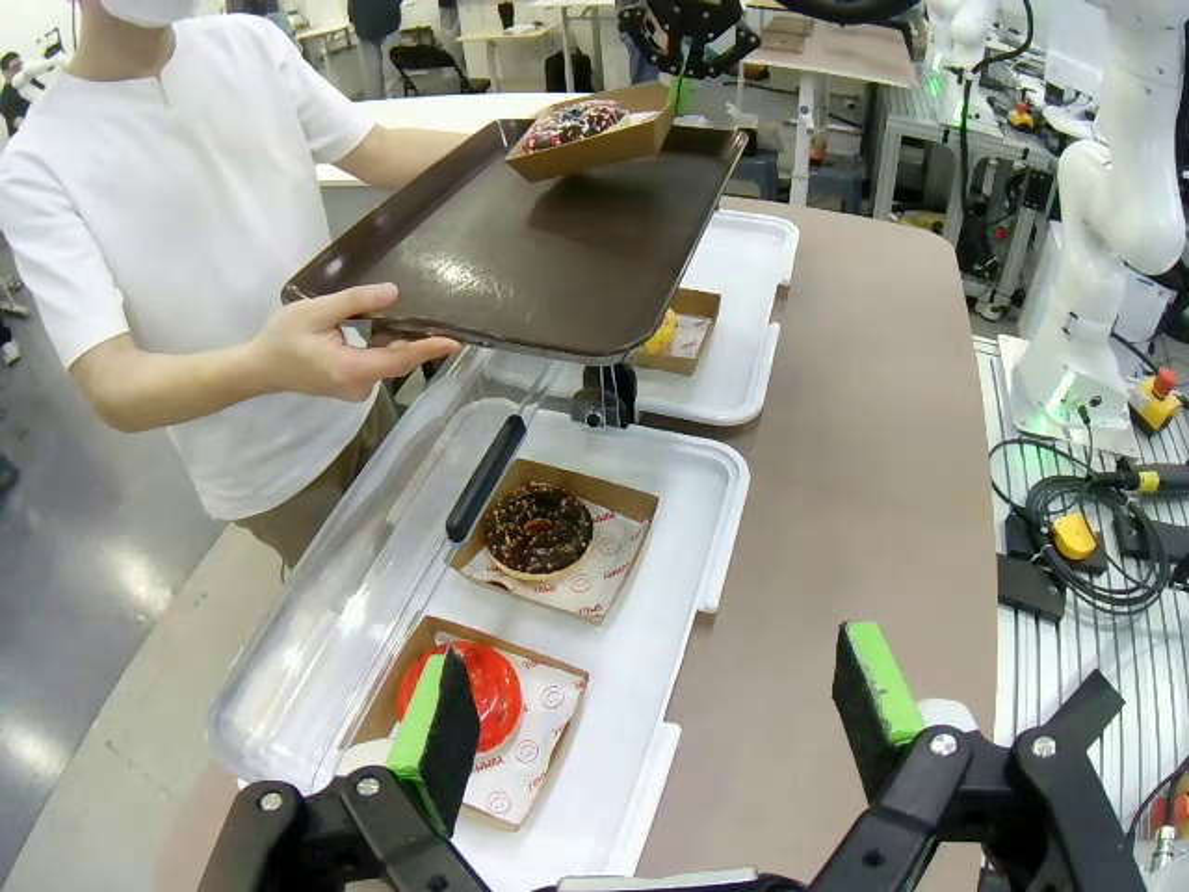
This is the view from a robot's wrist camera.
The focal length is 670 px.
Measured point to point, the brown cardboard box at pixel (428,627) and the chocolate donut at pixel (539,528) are 0.125 m apart.
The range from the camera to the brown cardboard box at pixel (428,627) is 0.509 m.
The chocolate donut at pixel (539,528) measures 0.092 m across.
